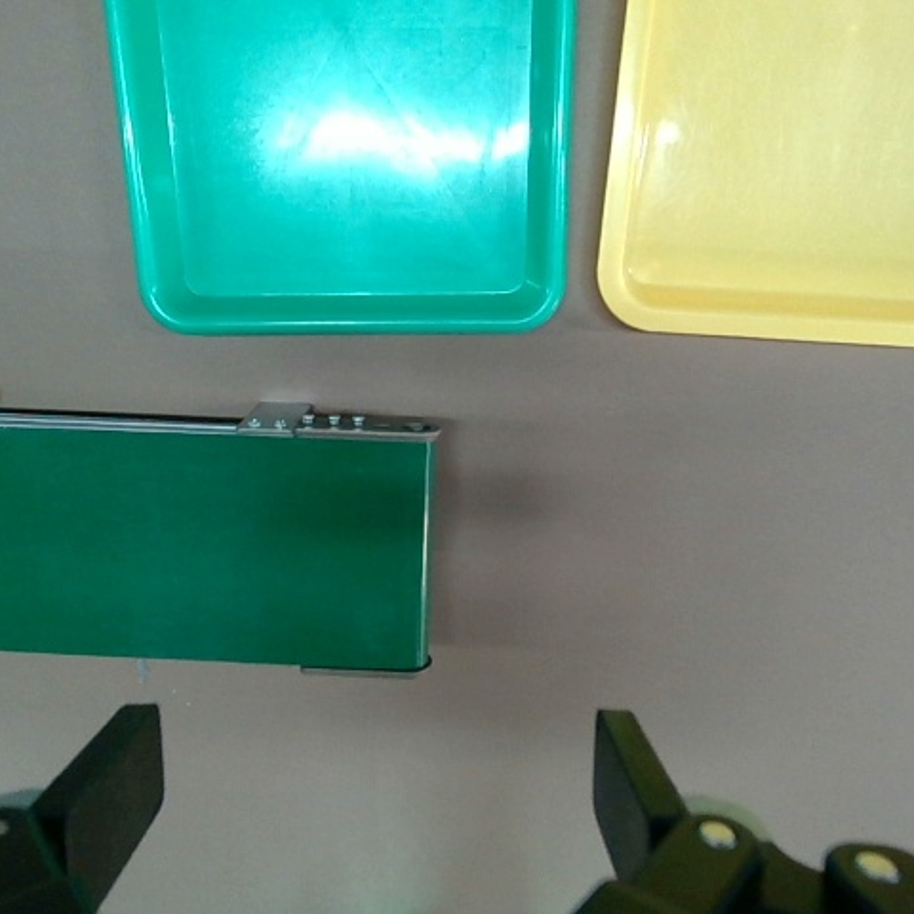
### Name the horizontal side of the gripper, as seen in the picture, where the green tray @ 345,162 is.
Left

### Lateral alignment with the yellow tray @ 823,179: which direction should the gripper move?
Right

### If the gripper has to get closer to the yellow tray @ 823,179, which way should it move vertically in the image, down or up?
Up

